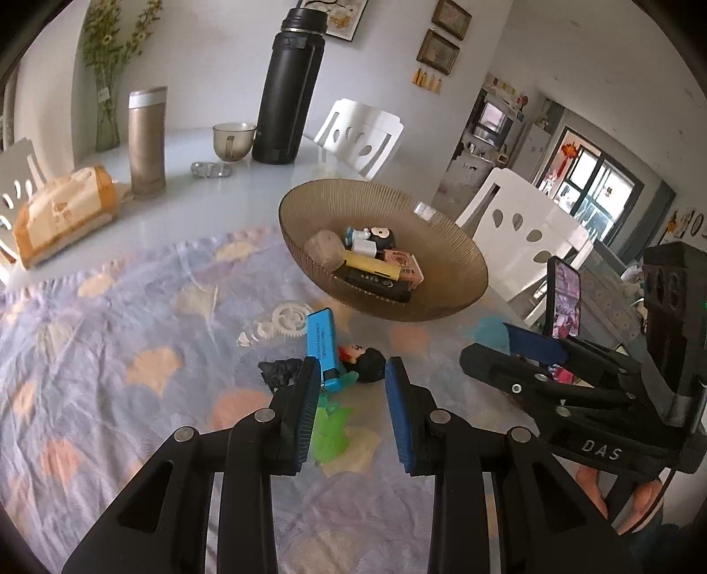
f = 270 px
[INFO] amber ribbed bowl position in the image: (460, 260)
[INFO] green translucent toy position in the image: (329, 426)
[INFO] viewer distance to the surface at (179, 184): 404 mm
[INFO] dark-haired doll pixel: (369, 364)
